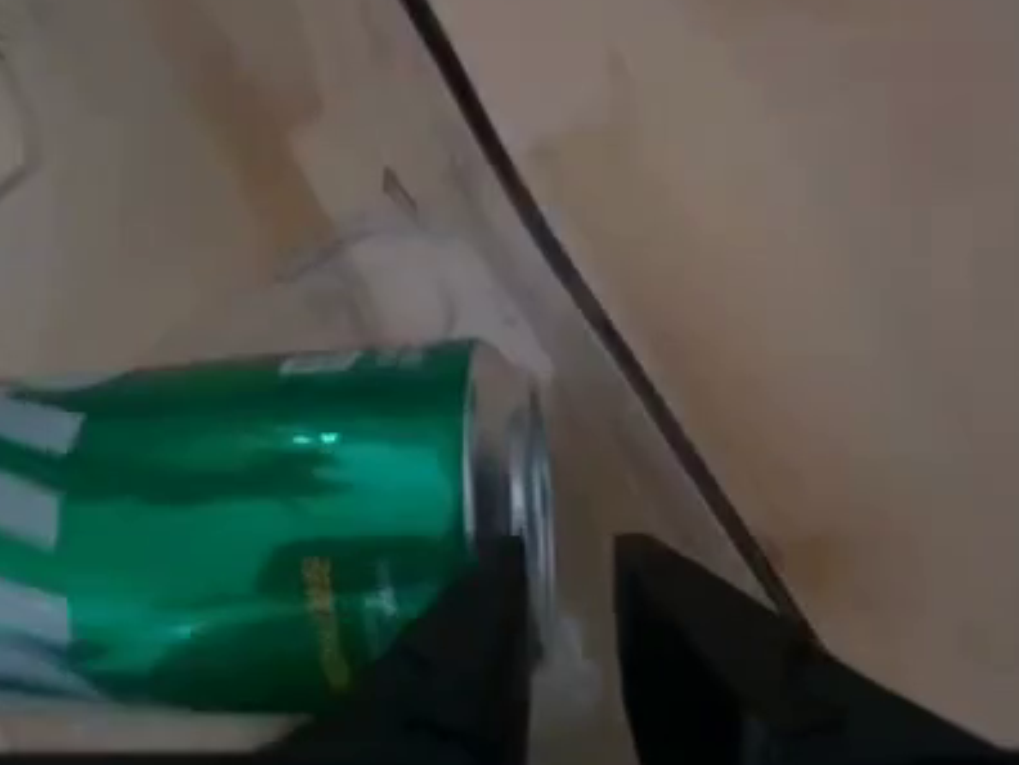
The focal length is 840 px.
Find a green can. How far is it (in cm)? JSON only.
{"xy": [165, 537], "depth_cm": 12.4}
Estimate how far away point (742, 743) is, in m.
0.064
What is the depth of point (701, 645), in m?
0.073
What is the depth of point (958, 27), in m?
0.174
